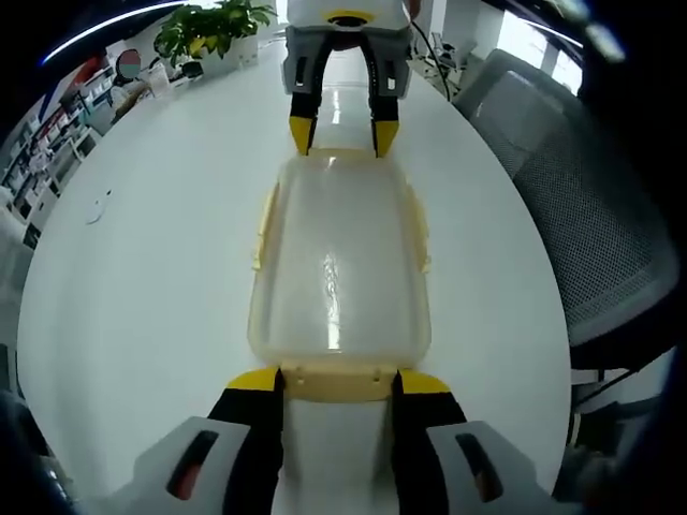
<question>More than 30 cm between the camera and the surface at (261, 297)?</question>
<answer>No</answer>
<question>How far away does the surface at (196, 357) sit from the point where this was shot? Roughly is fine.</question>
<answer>Approx. 12 cm</answer>
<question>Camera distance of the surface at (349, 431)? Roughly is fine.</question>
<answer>Approx. 11 cm</answer>
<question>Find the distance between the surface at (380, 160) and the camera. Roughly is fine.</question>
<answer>Approx. 19 cm</answer>
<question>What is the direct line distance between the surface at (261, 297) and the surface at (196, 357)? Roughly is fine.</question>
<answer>Approx. 7 cm</answer>
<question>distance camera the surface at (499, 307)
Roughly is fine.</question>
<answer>Approx. 14 cm</answer>
